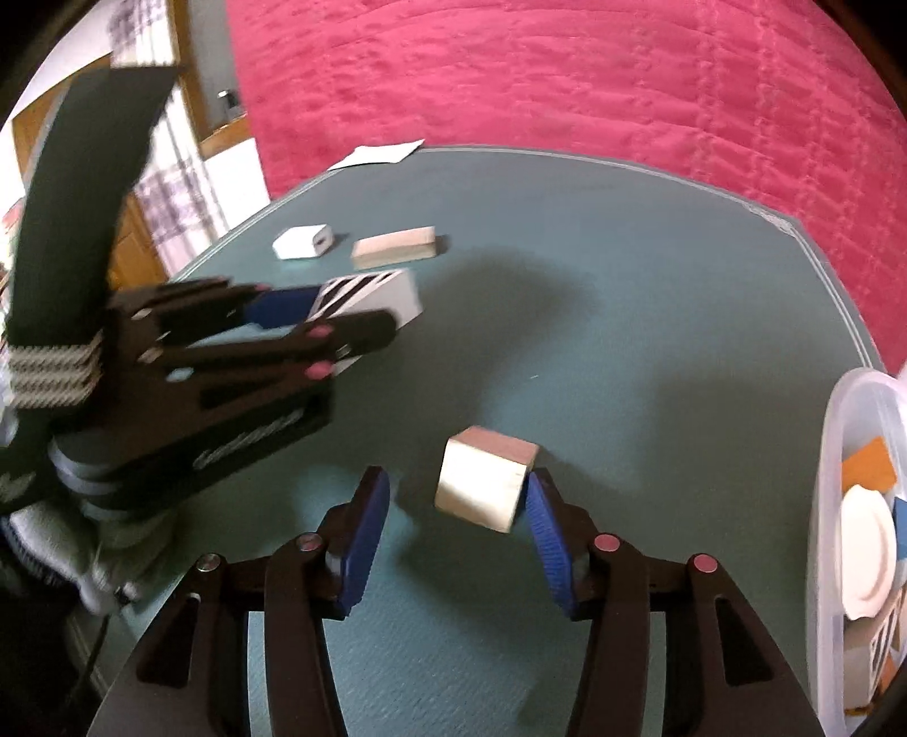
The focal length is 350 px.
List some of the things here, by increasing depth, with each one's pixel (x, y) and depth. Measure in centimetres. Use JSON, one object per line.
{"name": "small white block", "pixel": [483, 472], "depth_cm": 11.8}
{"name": "small white block", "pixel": [394, 291], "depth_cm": 15.5}
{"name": "rectangular wooden block", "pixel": [415, 244], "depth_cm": 23.4}
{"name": "small white block", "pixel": [308, 241], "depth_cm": 26.0}
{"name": "white paper", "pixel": [394, 153], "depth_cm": 48.7}

